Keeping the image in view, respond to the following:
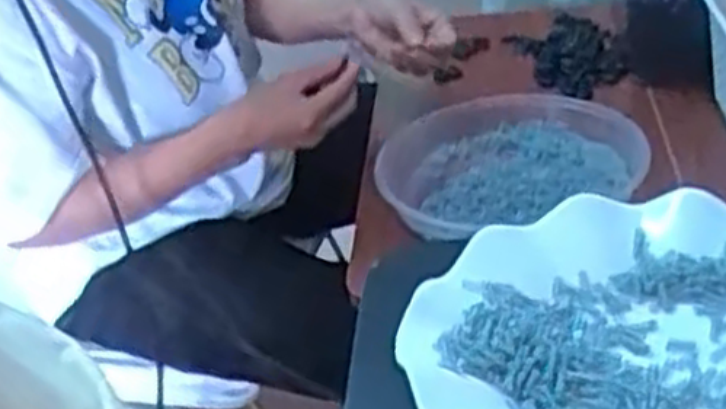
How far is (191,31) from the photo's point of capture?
41.78 inches

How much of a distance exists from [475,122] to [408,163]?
97 mm

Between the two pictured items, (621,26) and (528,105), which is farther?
(621,26)

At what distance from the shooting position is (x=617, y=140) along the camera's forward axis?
947 millimetres

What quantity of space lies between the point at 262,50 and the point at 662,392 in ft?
3.110

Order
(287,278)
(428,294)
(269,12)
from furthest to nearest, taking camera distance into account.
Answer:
(269,12) → (287,278) → (428,294)

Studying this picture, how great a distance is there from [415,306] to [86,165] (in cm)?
62.2

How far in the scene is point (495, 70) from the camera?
118.4 cm

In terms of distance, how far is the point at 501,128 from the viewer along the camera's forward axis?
1028 mm

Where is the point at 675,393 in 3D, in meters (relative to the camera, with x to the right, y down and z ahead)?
(0.115, 0.069, 0.374)

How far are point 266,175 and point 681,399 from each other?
0.783 m

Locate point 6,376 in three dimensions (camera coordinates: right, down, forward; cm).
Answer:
(-9.1, 4.4, 27.2)

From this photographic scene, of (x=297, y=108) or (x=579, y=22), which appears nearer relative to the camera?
(x=297, y=108)

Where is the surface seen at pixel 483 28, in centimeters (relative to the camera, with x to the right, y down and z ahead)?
(14.5, -21.1, 125.7)

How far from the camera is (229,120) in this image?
1.040 metres

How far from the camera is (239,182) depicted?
1094 mm

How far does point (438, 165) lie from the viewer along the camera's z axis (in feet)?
3.247

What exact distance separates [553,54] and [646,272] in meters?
0.745

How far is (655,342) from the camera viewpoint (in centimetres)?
40.6

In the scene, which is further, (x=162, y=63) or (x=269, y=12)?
(x=269, y=12)

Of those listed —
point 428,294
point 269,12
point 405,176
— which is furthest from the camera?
point 269,12

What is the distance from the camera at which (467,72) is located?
1205mm

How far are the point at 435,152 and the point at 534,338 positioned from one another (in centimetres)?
61.0
